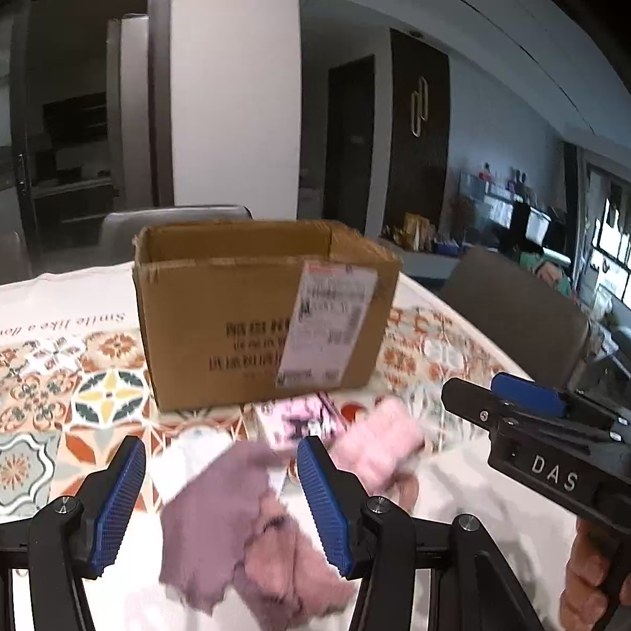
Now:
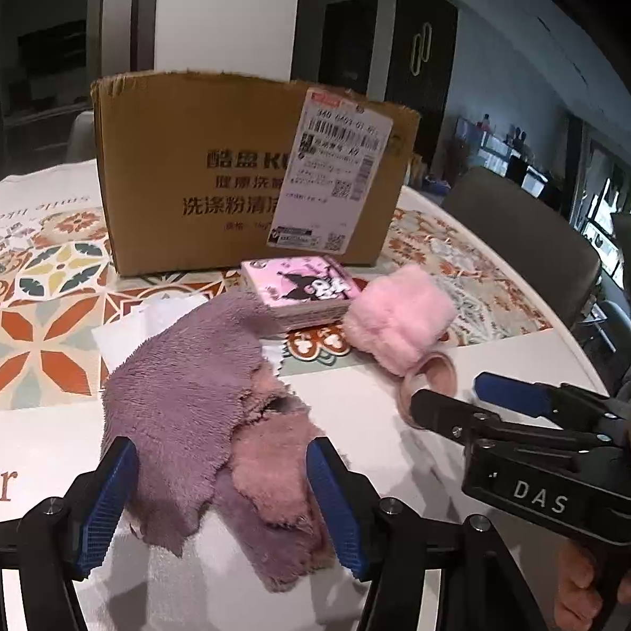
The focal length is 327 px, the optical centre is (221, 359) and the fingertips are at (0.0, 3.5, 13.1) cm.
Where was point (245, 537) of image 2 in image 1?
[252, 605]
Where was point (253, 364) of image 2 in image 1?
[261, 493]
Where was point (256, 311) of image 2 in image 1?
[264, 454]
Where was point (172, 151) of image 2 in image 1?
[199, 326]
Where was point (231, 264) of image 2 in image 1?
[247, 400]
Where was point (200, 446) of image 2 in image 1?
[224, 551]
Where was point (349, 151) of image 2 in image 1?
[340, 307]
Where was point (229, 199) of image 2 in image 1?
[244, 357]
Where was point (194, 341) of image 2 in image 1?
[220, 480]
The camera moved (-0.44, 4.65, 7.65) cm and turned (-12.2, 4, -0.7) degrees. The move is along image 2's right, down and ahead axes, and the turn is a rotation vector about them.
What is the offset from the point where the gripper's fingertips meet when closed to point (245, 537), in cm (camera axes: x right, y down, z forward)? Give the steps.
Same point in image 1: (252, 605)
Lens distortion: too large to triangulate
Depth by eye ≈ 11.6 cm
Right of the camera ≈ 1.0 cm
Down from the camera ≈ 7.1 cm
From the fingertips = (right, down, depth) − fingertips = (1.0, 7.1, 11.6) − (0.0, 3.5, 13.1) = (1.0, 3.6, -1.5) cm
Would closing now pinch that exact spot? no
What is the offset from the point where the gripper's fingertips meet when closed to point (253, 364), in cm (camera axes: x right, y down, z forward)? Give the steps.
Same point in image 1: (261, 493)
Lens distortion: too large to triangulate
Depth by eye ≈ 16.7 cm
Right of the camera = (x − centre x) × depth ÷ focal length = (253 − 221) × 16.7 ÷ 327 = 1.6 cm
Down from the camera = (y − centre y) × depth ÷ focal length = (364 − 359) × 16.7 ÷ 327 = 0.3 cm
From the fingertips = (right, down, depth) − fingertips = (1.6, 0.3, 16.7) − (0.0, 3.5, 13.1) = (1.6, -3.2, 3.6) cm
Would closing now pinch that exact spot? no
